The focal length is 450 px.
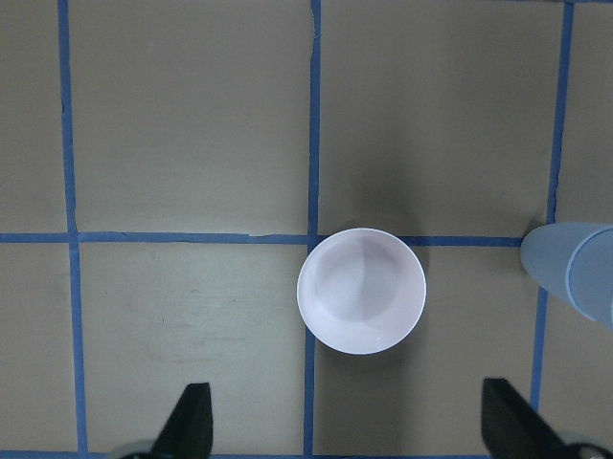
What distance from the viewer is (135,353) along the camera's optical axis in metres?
0.464

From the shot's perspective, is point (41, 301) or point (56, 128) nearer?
point (56, 128)

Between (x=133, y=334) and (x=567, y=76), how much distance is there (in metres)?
0.498

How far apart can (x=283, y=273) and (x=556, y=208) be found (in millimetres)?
281

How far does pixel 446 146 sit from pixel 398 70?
3.40 inches

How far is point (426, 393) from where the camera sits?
480 mm

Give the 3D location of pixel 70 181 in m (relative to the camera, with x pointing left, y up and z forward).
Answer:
(0.237, 0.046, 0.435)

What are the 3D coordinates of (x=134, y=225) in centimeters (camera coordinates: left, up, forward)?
(17.8, 0.3, 44.4)

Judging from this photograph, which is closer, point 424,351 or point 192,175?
point 192,175

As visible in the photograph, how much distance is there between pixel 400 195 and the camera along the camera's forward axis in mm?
443

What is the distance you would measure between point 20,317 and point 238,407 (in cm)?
24.3

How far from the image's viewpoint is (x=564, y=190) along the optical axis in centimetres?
44.4

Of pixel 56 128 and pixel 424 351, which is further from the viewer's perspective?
pixel 424 351

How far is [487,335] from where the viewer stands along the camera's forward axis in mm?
469

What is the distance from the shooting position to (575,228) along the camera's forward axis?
1.267ft

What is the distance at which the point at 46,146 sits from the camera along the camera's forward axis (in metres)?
0.429

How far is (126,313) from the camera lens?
1.500ft

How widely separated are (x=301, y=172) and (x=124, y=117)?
175 millimetres

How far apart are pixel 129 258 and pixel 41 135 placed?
5.64 inches

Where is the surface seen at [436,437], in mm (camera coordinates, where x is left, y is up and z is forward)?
(-133, -229, 488)

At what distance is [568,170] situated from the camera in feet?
1.446
